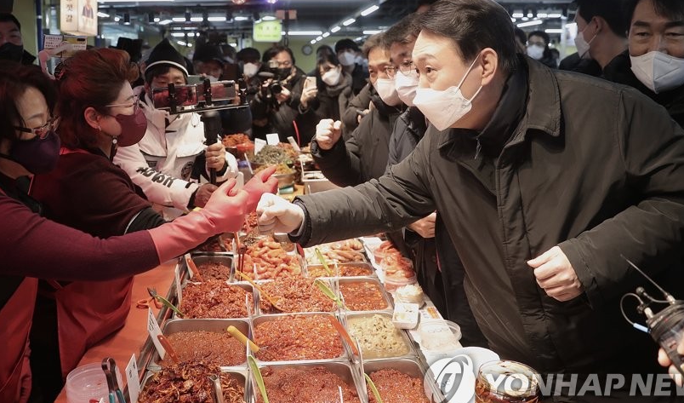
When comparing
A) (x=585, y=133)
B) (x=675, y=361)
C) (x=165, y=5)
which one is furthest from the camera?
(x=165, y=5)

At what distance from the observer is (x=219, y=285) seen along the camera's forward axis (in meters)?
3.01

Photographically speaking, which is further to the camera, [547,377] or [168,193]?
[168,193]

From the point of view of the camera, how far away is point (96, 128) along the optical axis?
245cm

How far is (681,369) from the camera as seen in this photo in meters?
1.26

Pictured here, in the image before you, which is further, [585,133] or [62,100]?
[62,100]

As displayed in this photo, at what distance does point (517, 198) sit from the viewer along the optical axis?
6.01 feet

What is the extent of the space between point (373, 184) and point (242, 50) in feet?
25.4

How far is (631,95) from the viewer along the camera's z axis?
1835mm

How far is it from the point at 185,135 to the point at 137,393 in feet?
7.30

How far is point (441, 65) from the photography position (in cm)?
190

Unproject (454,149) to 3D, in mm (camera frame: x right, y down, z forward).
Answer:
(419, -196, 2055)

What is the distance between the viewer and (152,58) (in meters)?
3.92

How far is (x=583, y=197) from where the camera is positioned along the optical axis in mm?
1800

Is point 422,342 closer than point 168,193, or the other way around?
point 422,342

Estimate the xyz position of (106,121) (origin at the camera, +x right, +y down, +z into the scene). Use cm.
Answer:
(-111, -38, 248)

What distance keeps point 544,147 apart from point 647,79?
50.0 inches

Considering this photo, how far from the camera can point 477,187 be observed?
1978 mm

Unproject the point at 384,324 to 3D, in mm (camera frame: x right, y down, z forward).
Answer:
(202, 585, 2643)

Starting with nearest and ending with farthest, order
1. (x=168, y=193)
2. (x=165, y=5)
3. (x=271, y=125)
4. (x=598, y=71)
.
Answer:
(x=168, y=193)
(x=598, y=71)
(x=271, y=125)
(x=165, y=5)

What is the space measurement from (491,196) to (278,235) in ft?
2.73

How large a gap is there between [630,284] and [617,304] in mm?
170

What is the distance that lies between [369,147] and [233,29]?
24.9 m
